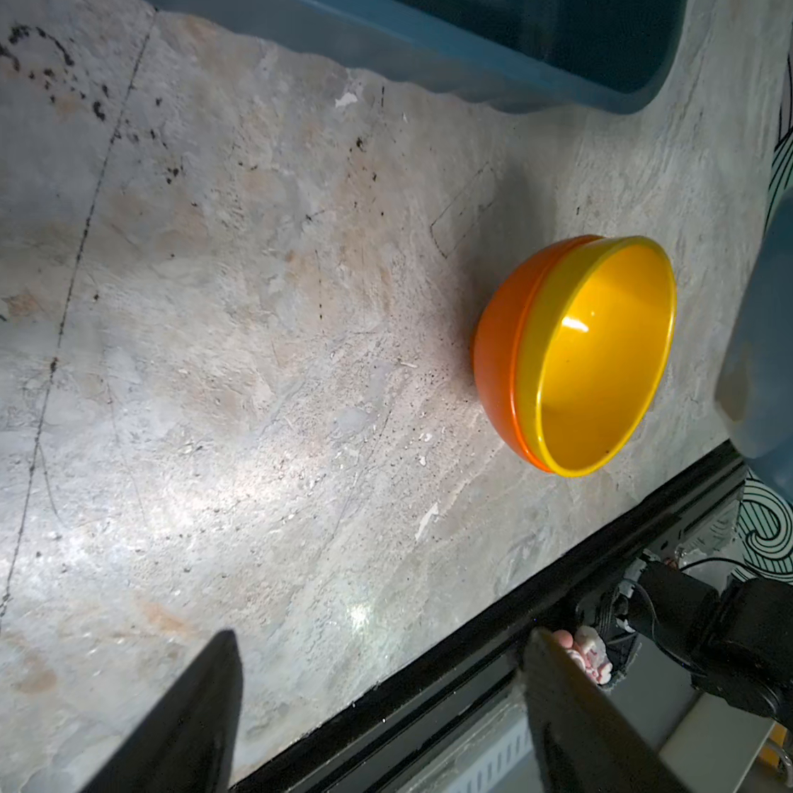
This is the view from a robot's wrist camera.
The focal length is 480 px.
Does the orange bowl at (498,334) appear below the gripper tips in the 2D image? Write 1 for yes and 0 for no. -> 0.
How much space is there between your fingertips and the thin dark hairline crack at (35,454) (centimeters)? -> Around 13.3 cm.
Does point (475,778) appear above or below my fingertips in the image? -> Below.
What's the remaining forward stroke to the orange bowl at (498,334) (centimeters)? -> Around 14.6 cm.
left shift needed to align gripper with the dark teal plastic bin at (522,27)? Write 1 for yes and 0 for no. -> 0
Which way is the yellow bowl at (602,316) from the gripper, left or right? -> Right.
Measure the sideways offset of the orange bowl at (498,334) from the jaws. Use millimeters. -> 57 mm right.
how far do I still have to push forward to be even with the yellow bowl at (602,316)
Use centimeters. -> Around 19.4 cm.
